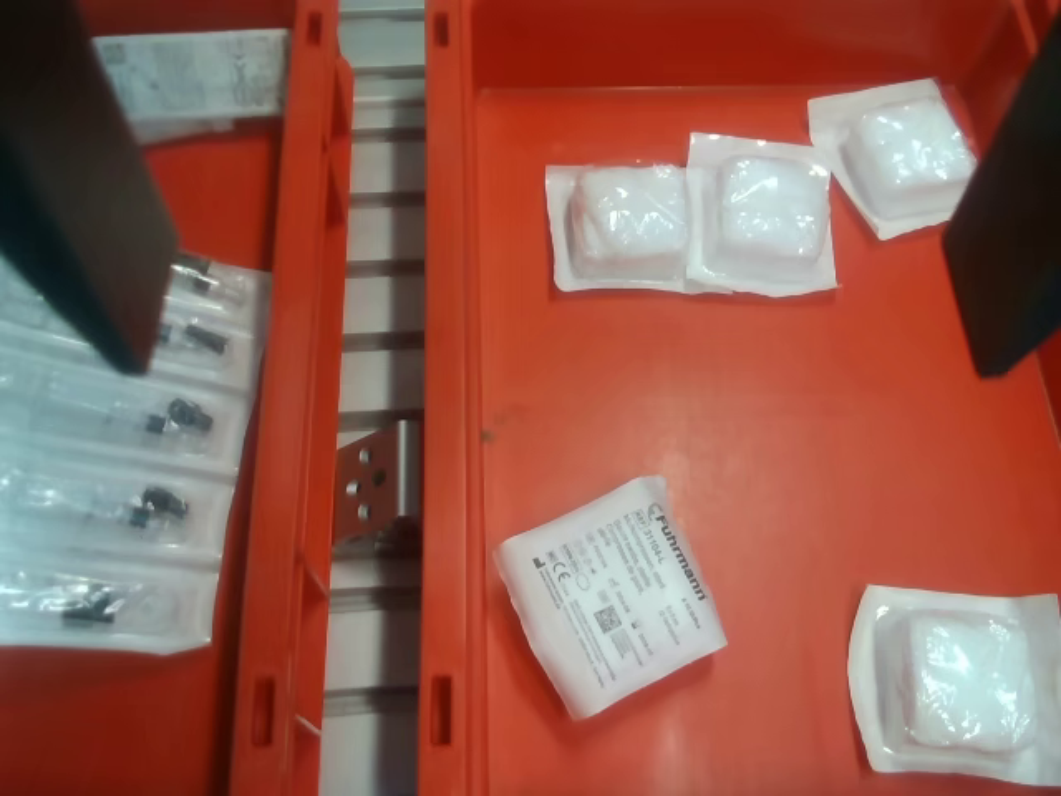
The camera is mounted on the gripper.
Q1. What's the actual width across the small white printed bandage packet located at (x=609, y=592)? (in cm) Format: JSON
A1. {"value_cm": 7.1}

